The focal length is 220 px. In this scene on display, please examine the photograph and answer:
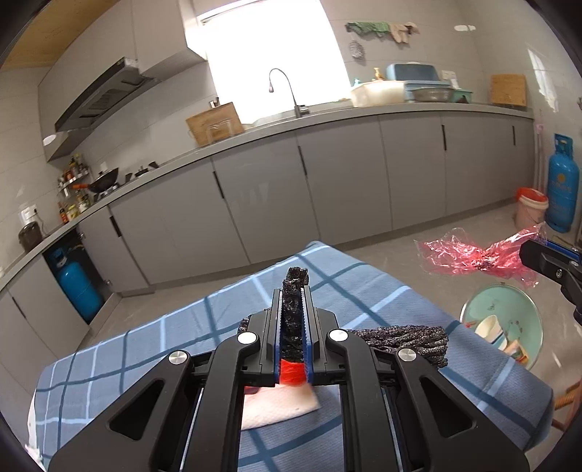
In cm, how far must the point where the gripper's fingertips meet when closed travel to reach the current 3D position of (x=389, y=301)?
22.8

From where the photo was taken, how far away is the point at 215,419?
1.61 inches

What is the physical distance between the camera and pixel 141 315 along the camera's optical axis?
122.0 centimetres

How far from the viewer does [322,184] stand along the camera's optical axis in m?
1.080

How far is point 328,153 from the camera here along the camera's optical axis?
1005 millimetres

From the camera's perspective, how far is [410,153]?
98.9 cm

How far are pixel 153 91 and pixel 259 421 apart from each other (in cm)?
200.5

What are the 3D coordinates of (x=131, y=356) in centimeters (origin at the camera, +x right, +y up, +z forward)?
(-29.1, -21.8, 29.8)

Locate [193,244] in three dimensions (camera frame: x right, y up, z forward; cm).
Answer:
(-55.1, -3.6, 122.6)

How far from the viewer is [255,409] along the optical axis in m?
0.187

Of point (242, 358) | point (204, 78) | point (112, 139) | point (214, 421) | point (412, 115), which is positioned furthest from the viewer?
point (112, 139)

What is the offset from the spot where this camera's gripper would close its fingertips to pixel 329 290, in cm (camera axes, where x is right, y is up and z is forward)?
(6.8, -4.9, 22.5)

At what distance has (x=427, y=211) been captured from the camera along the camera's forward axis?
1.145m

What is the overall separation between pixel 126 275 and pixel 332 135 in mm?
1630

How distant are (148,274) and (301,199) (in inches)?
45.08

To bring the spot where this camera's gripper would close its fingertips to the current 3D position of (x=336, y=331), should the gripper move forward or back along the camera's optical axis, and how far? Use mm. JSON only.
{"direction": "back", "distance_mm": 51}

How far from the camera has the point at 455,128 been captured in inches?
35.35

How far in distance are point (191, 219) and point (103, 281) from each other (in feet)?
3.674

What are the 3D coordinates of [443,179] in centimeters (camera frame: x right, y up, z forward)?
(89.8, 34.3, 104.6)

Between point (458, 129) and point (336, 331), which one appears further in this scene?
point (458, 129)

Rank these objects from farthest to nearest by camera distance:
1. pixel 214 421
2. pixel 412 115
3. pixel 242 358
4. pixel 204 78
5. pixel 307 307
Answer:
pixel 204 78, pixel 412 115, pixel 307 307, pixel 242 358, pixel 214 421

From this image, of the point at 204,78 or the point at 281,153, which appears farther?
the point at 204,78

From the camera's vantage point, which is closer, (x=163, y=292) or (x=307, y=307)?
(x=307, y=307)

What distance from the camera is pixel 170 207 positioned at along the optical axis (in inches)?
44.03

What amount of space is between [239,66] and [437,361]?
177.1 cm

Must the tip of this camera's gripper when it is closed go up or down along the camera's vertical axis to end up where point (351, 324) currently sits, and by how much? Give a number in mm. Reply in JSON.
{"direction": "down", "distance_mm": 82}

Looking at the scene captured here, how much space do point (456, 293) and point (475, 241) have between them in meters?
0.466
